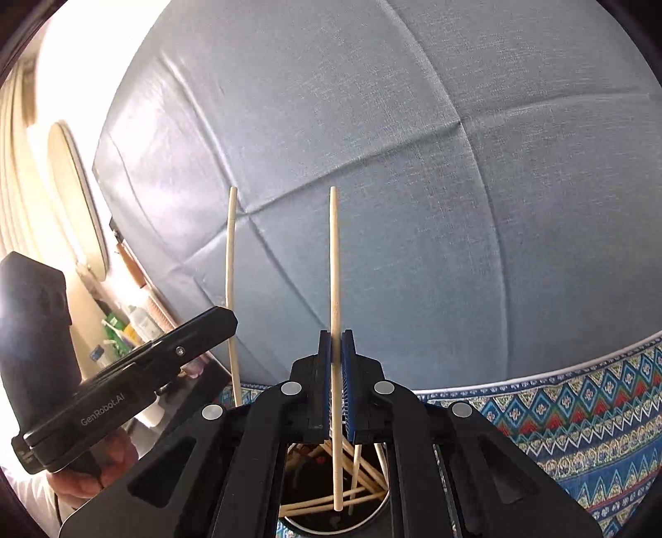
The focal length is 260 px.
Between the spot at x=307, y=348 and the spot at x=377, y=168, which is further from where the shot was taken?
=> The spot at x=307, y=348
Find the distance between the spot at x=297, y=333 and the camera. I need it in centimeters.
=> 33.8 cm
Is the spot at x=285, y=288 in excess of 60 cm from the lens?
=> No
Say the depth of the spot at x=300, y=67. I need it in centimeters.
=> 14.7 cm
Say the depth of the spot at x=523, y=414. I need it in centimeters.
=> 21.4 cm
